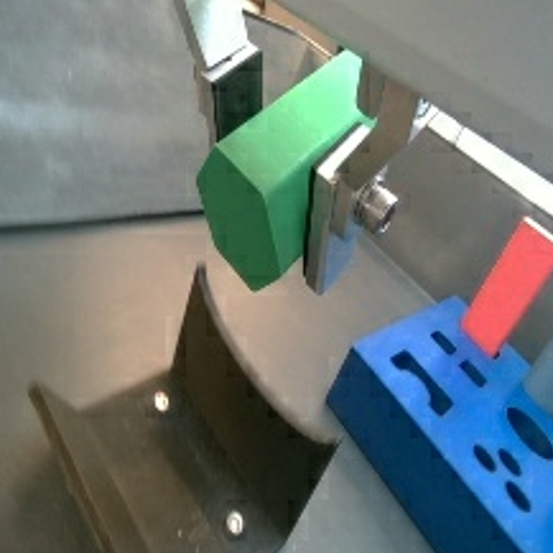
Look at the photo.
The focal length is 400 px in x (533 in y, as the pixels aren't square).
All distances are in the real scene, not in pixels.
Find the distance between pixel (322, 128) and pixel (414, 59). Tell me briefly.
Straight-line distance, pixel (322, 128) to pixel (414, 59): 5.4 cm.
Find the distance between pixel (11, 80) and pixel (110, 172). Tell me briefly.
Straight-line distance, pixel (11, 80) to pixel (110, 172): 9.5 cm.
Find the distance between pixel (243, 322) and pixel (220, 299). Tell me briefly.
Straight-line distance, pixel (243, 322) to pixel (220, 299): 2.8 cm.
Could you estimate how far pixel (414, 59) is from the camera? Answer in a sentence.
Relative to the camera, pixel (414, 59) sits at a depth of 6.9 cm.
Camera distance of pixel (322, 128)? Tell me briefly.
Pixel (322, 128) is at a depth of 12.2 cm.
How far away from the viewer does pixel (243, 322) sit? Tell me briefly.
Pixel (243, 322) lies at roughly 36.6 cm from the camera.
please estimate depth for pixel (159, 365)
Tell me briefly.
In camera coordinates, pixel (159, 365) has a depth of 29.0 cm.
